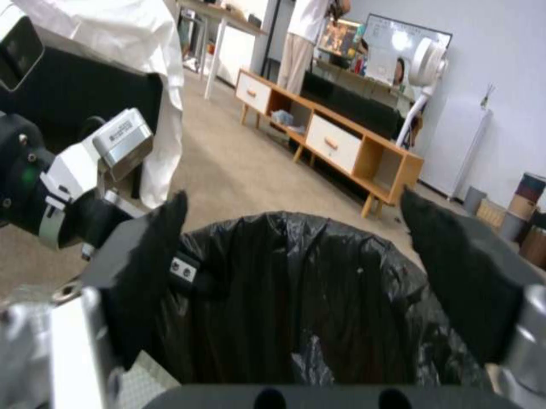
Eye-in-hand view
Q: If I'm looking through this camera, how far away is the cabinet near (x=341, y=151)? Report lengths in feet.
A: 6.5
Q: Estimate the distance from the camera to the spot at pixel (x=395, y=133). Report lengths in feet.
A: 6.8
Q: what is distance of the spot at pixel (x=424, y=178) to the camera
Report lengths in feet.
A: 13.6
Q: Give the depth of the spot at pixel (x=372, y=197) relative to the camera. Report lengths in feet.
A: 6.1
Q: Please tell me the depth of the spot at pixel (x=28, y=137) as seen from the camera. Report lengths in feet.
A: 0.7
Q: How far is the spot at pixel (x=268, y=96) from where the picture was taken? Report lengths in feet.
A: 8.1
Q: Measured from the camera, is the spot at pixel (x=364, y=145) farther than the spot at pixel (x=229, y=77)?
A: No.
